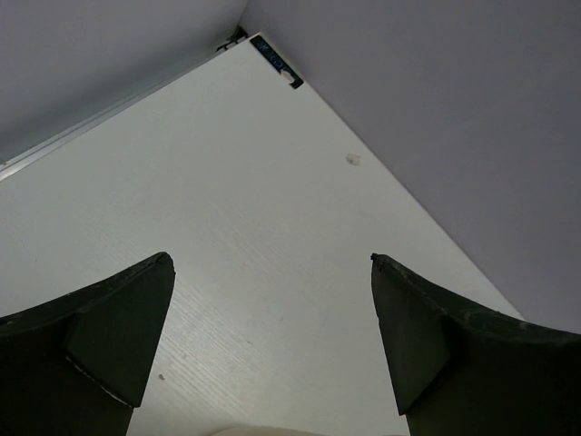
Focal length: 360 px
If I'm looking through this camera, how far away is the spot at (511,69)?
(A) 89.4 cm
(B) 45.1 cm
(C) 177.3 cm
B
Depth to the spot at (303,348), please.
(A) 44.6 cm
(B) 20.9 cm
A
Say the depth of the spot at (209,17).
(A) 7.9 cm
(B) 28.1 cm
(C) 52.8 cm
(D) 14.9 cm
C
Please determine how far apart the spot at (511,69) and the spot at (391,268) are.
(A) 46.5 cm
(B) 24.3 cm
A
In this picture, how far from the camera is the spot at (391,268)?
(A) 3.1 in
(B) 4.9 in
B
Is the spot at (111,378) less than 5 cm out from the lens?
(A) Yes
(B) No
B
